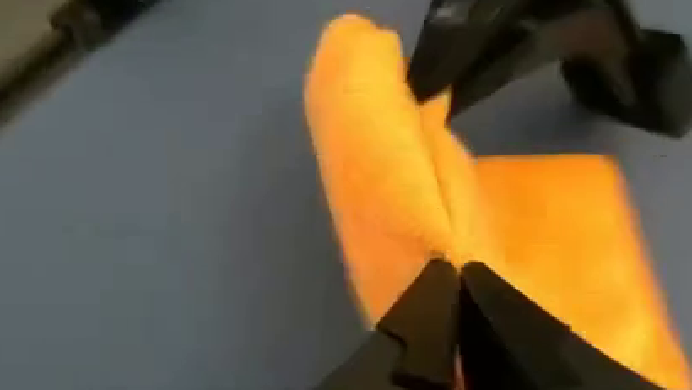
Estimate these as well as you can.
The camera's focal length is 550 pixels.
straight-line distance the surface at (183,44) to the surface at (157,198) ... 7.3 centimeters
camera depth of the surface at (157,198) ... 20.3 centimeters
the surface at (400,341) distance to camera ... 7.1 centimeters
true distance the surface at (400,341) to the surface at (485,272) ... 3.2 centimeters
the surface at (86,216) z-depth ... 19.6 centimeters
